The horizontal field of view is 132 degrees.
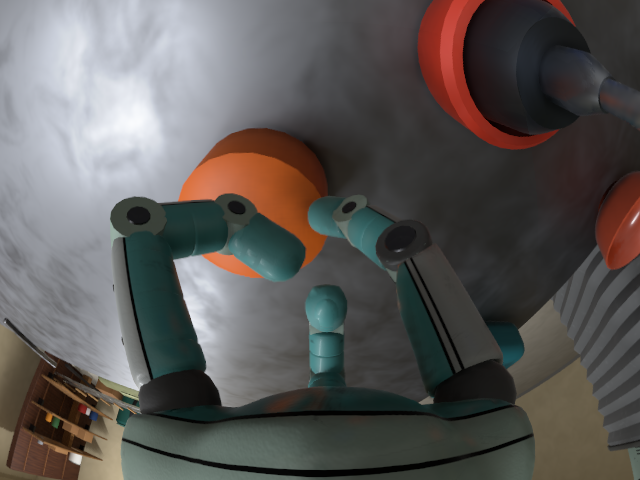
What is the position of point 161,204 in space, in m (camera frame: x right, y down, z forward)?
(-0.049, -0.011, 0.076)

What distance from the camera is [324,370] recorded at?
12.7 cm

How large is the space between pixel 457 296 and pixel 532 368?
4.62 metres

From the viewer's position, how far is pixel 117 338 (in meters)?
0.35

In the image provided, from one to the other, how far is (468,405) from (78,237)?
33.1cm

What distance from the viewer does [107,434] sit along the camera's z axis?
366.3 cm

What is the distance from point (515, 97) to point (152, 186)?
0.747 feet

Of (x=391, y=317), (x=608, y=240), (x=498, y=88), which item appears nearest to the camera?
(x=498, y=88)

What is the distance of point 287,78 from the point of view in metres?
0.14

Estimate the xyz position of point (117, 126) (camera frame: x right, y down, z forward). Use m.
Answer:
(-0.142, -0.080, 0.148)

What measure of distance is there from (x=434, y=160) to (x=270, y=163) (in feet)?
0.36

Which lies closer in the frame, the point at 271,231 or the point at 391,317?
the point at 271,231

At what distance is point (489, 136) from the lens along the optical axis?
11.2cm

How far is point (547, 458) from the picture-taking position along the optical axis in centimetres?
282.2

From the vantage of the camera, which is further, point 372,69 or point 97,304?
point 97,304

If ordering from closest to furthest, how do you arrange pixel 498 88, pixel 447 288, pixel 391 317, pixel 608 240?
pixel 447 288 → pixel 498 88 → pixel 608 240 → pixel 391 317

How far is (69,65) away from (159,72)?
0.275ft

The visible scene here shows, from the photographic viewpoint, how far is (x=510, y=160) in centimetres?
16.5

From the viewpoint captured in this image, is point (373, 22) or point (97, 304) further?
point (97, 304)

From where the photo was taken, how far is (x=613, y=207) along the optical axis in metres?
0.15

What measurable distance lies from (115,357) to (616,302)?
94.4 cm

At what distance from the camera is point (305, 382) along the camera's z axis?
415 mm

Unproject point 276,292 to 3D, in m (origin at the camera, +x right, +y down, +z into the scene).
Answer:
(-0.041, 0.050, 0.258)
